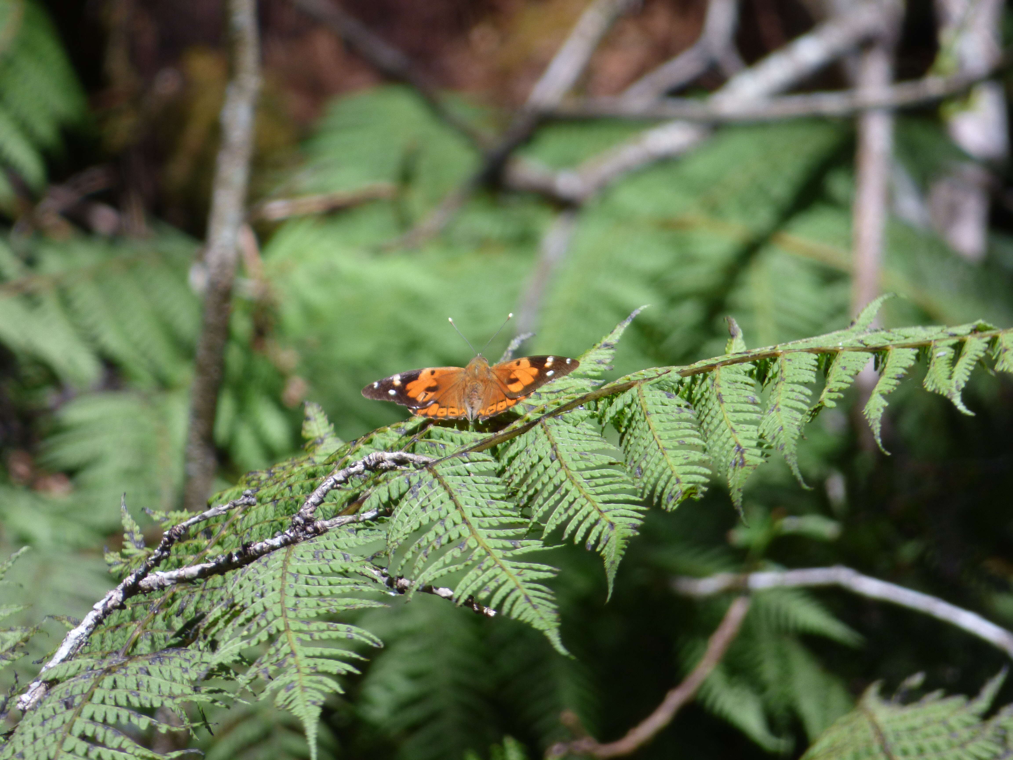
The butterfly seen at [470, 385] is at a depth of 21.6 cm.
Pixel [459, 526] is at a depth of 16.2 cm.
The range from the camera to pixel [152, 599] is 17.5 cm.
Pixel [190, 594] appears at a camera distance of 17.0 cm.
